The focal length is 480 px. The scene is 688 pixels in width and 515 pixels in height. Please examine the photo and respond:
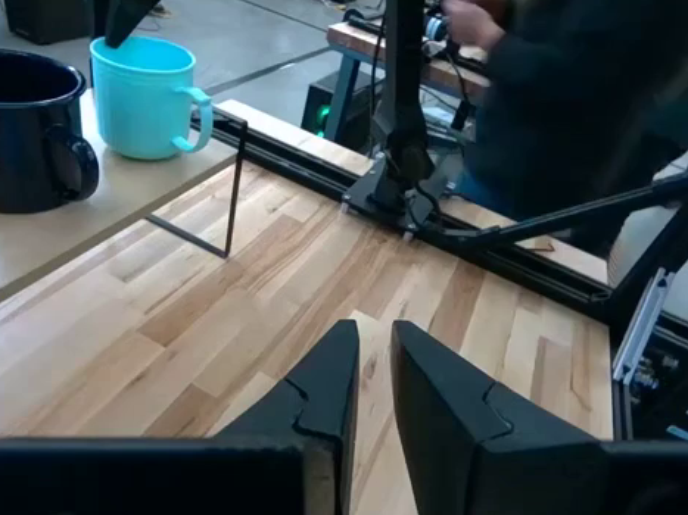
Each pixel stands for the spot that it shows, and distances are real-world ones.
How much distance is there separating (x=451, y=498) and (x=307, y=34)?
5.285 m

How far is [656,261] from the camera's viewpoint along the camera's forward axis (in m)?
0.629

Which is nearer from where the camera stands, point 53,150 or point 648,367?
point 53,150

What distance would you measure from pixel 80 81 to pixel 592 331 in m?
0.682

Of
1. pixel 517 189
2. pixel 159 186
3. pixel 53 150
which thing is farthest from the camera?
pixel 517 189

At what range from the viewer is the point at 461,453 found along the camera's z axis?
0.209 feet

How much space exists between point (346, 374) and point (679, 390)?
803 millimetres

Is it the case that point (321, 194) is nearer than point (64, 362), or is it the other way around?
point (64, 362)

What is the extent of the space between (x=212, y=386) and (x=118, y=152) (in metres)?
0.240

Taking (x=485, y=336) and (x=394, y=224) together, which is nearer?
(x=485, y=336)

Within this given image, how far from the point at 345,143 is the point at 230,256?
168.6 centimetres

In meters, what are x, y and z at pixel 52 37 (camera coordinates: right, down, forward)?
(-2.023, -1.528, 3.258)

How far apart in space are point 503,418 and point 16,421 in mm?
448

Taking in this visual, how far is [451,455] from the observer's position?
2.66 inches

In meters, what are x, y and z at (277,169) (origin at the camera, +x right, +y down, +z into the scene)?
(-0.111, -0.147, 0.800)

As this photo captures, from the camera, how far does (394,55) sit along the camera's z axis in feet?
1.940

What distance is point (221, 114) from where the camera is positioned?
33.60 inches

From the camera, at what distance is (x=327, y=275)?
62.7 cm

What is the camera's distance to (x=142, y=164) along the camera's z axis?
1.481 ft

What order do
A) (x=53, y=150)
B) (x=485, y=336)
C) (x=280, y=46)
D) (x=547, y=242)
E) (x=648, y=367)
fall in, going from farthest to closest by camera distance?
(x=280, y=46), (x=547, y=242), (x=648, y=367), (x=485, y=336), (x=53, y=150)

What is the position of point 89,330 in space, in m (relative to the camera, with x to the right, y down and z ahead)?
(-0.255, 0.073, 0.470)

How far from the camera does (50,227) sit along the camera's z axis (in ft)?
1.165

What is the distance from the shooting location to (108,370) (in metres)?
0.442
